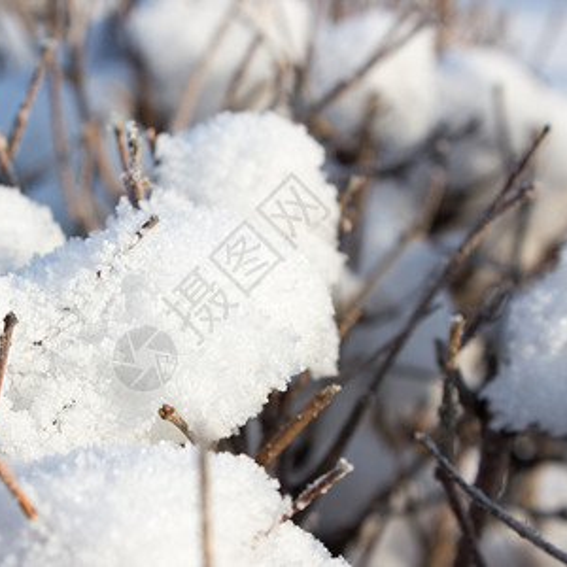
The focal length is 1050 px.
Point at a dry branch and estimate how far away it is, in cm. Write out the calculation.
Position in the image: (431, 293)
Opposite edges: (318, 471), (545, 127)
Apparent size = √((545 − 318)² + (471 − 127)²) = 412 px
True size ≈ 15.0 cm
Depth = focal length × true size ÷ apparent size = 1050 × 15.0 ÷ 412 = 38.2 cm
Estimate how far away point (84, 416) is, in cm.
32.6
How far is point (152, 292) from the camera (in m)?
0.333
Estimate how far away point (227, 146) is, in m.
0.390
